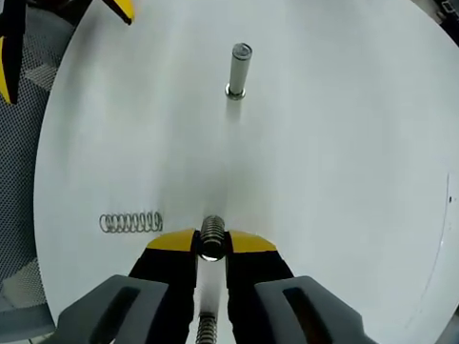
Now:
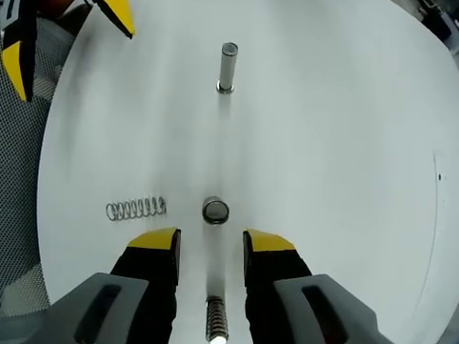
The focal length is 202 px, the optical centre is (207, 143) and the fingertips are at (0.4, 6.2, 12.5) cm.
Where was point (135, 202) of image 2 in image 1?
[130, 215]
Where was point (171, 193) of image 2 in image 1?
[171, 207]
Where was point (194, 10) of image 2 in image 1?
[205, 0]
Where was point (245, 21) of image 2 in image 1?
[260, 15]
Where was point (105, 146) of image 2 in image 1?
[102, 151]
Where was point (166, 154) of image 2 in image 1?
[167, 163]
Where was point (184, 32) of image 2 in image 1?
[194, 23]
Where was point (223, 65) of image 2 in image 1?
[233, 69]
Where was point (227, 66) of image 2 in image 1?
[238, 70]
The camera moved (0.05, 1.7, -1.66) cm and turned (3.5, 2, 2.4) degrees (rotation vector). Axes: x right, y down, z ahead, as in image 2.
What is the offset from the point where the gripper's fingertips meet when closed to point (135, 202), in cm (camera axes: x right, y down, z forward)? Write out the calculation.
Match in image 1: (130, 215)
Lens distortion: too large to triangulate
Depth ≈ 16.5 cm
Right of the camera ≈ -6.4 cm
Down from the camera ≈ 5.2 cm
From the fingertips = (right, down, depth) − fingertips = (-6.4, 5.2, 16.5) − (0.4, 6.2, 12.5) = (-6.8, -1.0, 4.0) cm
Between the fingers? no
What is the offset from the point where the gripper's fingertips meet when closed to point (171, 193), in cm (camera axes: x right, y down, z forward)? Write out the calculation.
Match in image 1: (171, 207)
Lens distortion: small
Corrected for the turn = (171, 207) rotated by (-3.5, -2, -2.4) degrees = (166, 223)
Parallax in y = 223 − 193 = 30 px
Pixels from centre = 223 − 143 = 80 px
Depth = (focal length × move down − pixels from centre × move ahead) ÷ parallax = (202 × 1.7 − 80 × (-1.66)) ÷ 30 = (343.4 − (-132.8)) ÷ 30 = 476.2 ÷ 30 = 15.9 cm
Right of the camera ≈ -2.9 cm
Down from the camera ≈ 4.1 cm
From the fingertips = (right, down, depth) − fingertips = (-2.9, 4.1, 15.9) − (0.4, 6.2, 12.5) = (-3.3, -2.1, 3.4) cm
Between the fingers? no
